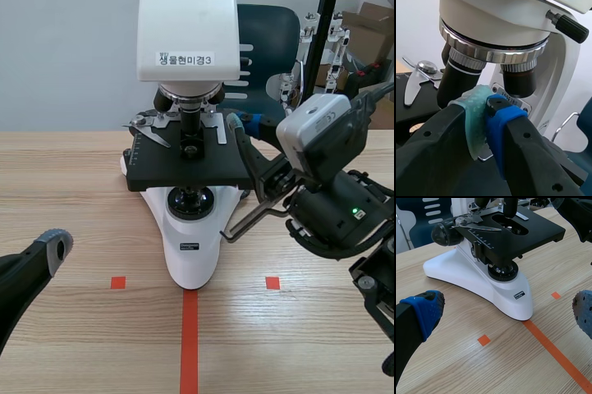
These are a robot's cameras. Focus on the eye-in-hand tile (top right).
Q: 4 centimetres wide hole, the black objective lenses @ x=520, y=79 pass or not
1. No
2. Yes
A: 2
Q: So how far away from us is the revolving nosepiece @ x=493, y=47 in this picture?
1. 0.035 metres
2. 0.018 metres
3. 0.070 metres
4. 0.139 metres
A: 4
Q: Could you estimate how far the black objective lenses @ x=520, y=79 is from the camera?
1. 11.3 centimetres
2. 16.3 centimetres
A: 2
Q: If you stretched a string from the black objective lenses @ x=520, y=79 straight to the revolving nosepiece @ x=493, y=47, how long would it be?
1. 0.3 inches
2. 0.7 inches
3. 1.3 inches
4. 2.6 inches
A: 3
